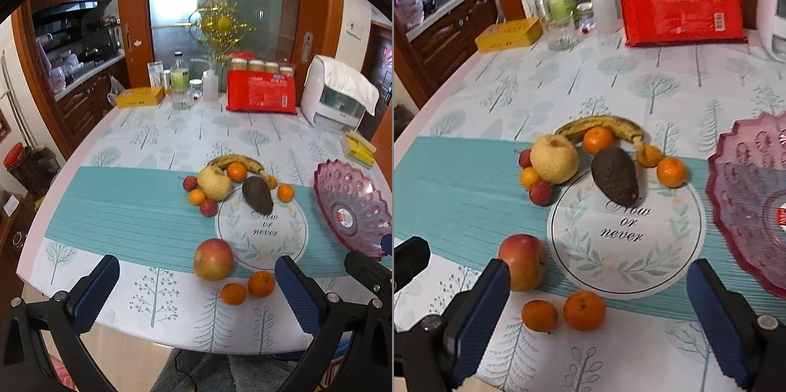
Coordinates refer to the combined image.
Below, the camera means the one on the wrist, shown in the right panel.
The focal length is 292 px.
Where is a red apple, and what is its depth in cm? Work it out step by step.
Position in the image: (524, 261)
Endpoints: (514, 234), (536, 287)
Apparent size = √((536 − 514)² + (287 − 234)²) = 57 px
True size ≈ 6.3 cm
Distance = focal length × true size / apparent size = 292 × 6.3 / 57 = 32.3 cm
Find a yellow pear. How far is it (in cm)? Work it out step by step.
Position in the image: (553, 158)
Endpoints: (538, 137), (569, 179)
Apparent size = √((569 − 538)² + (179 − 137)²) = 52 px
True size ≈ 7.1 cm
Distance = focal length × true size / apparent size = 292 × 7.1 / 52 = 39.9 cm
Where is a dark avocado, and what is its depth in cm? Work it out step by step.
Position in the image: (614, 175)
Endpoints: (610, 146), (618, 205)
Apparent size = √((618 − 610)² + (205 − 146)²) = 60 px
True size ≈ 7.5 cm
Distance = focal length × true size / apparent size = 292 × 7.5 / 60 = 36.5 cm
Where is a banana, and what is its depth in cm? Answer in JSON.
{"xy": [622, 127], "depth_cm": 42.5}
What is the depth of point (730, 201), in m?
0.315
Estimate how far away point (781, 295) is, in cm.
21.7
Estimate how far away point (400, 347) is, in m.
0.066
